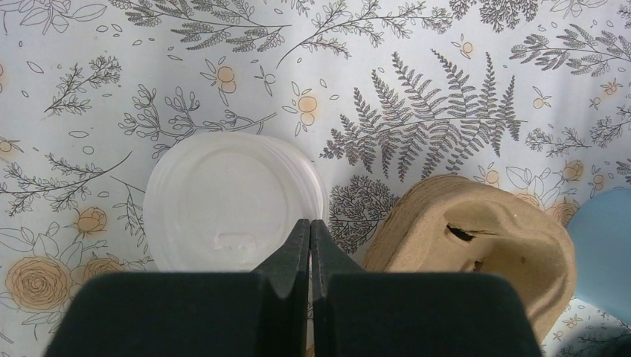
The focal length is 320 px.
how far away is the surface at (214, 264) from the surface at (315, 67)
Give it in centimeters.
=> 14.4
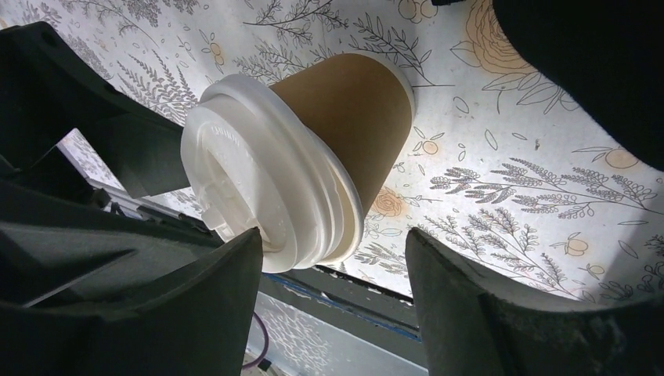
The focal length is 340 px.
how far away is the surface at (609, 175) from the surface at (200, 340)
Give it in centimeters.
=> 18.5
